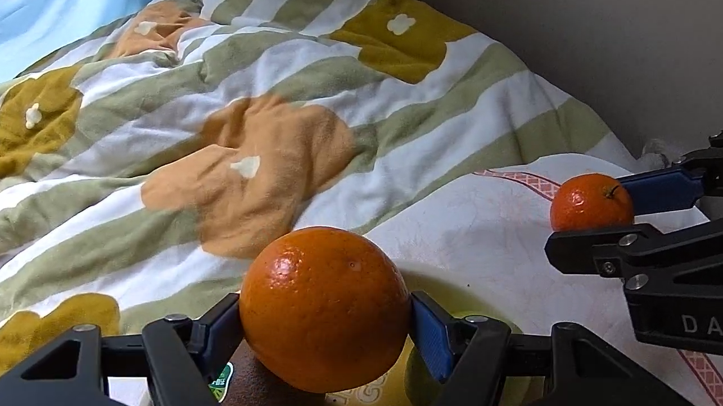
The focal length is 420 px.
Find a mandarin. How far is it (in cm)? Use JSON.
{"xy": [325, 309], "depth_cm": 12.0}
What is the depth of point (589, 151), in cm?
45.4
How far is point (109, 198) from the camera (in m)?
0.525
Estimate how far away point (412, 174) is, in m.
0.498
